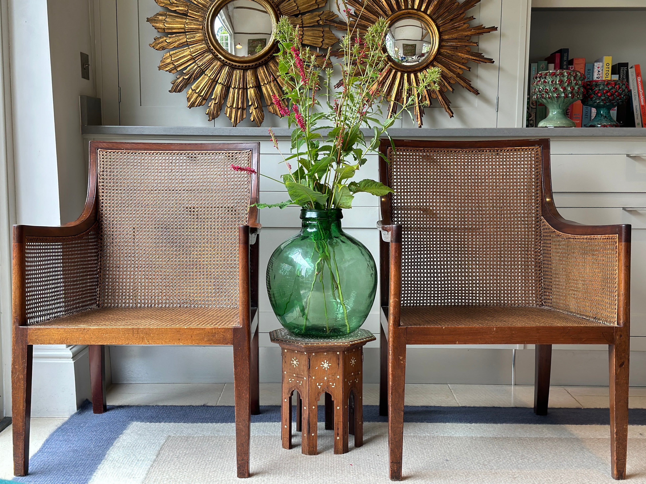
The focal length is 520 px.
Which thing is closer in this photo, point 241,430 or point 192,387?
point 241,430

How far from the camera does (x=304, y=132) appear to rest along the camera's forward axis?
53.5 inches

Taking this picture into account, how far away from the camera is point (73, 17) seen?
1.85m

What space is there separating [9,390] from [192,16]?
1484 mm

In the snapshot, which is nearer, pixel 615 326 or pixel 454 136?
pixel 615 326

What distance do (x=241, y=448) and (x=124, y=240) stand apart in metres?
0.75

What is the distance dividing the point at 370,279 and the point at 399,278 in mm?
149

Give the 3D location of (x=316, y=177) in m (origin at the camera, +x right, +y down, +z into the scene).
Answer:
(-0.02, -0.17, 1.37)

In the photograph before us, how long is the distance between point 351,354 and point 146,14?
158cm

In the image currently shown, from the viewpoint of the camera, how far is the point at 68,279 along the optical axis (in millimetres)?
1445

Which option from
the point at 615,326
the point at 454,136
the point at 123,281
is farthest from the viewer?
the point at 454,136

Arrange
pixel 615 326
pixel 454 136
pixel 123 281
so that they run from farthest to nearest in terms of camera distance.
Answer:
pixel 454 136
pixel 123 281
pixel 615 326

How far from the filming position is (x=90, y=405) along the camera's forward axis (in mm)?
1790

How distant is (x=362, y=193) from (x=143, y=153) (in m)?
0.78

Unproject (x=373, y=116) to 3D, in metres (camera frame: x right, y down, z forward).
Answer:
(0.20, -0.49, 2.00)

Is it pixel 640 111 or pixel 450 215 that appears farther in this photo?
pixel 640 111

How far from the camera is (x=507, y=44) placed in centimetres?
205

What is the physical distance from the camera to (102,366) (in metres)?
1.70

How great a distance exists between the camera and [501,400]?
6.13 ft

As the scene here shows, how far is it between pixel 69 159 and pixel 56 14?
0.47 m

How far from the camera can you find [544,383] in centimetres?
171

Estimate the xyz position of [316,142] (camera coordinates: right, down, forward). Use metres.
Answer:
(-0.02, -0.33, 1.68)

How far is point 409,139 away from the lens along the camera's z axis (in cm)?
193
